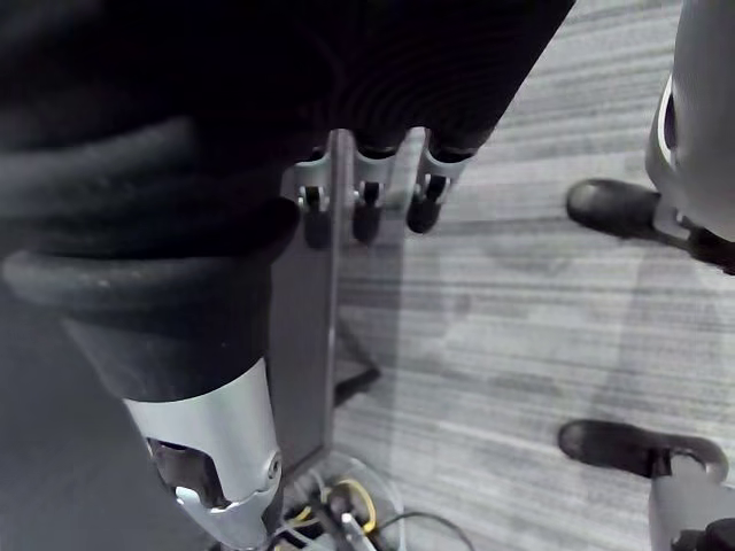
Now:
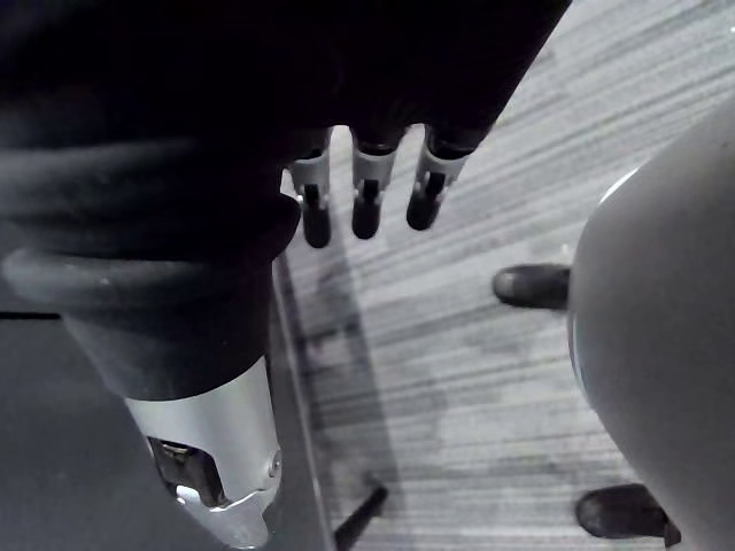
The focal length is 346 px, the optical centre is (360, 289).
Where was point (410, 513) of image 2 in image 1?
[397, 395]
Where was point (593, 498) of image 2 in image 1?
[581, 425]
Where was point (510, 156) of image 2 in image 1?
[647, 48]
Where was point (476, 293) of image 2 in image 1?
[545, 200]
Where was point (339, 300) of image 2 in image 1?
hidden
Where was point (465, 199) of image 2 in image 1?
[573, 88]
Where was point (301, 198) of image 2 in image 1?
on the gripper
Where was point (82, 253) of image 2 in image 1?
on the gripper
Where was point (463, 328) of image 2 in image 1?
[513, 237]
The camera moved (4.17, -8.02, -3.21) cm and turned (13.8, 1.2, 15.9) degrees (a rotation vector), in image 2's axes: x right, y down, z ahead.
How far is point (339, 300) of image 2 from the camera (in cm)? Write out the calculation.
Same point in image 1: hidden, so can't triangulate
Estimated depth: about 73.9 cm
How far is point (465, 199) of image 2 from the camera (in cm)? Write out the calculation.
Same point in image 1: (573, 88)
Lens distortion: small
Corrected for the turn = (573, 88) rotated by (-13.8, -1.2, -15.9) degrees = (495, 146)
Disparity in y = 146 - 199 = -53 px
Pixels from centre = 146 - 289 = -143 px
Depth = (focal length * move down - pixels from centre * move ahead) / disparity = (346 * (-8.02) - (-143) * (-3.21)) / (-53) = (-2774.92 - 459.03) / (-53) = -3233.95 / (-53) = 61.0 cm
